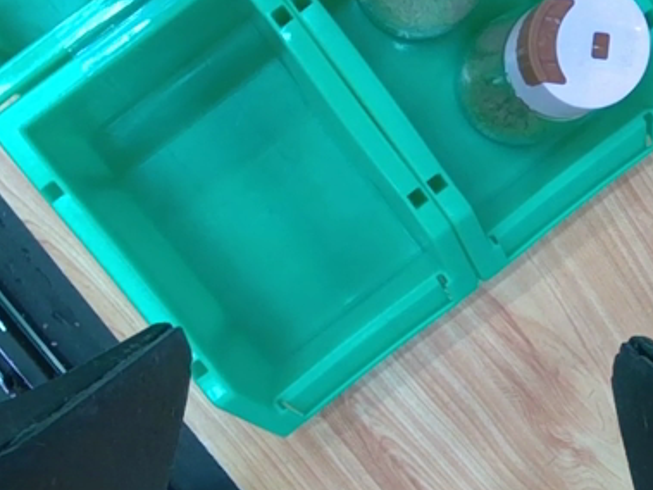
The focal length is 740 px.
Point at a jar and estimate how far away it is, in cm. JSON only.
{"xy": [553, 68], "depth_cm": 27.1}
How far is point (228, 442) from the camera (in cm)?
38.3
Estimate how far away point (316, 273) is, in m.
0.377
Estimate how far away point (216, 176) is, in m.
0.367
